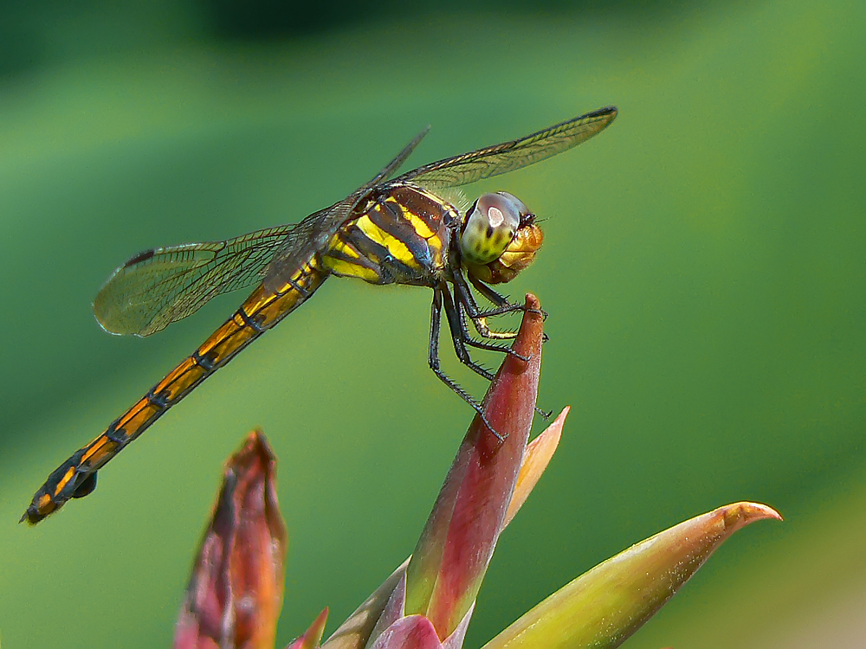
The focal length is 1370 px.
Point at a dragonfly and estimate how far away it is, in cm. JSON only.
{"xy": [324, 249], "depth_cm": 9.3}
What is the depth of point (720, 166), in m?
0.10
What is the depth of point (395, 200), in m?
0.09
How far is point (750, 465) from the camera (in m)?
0.09
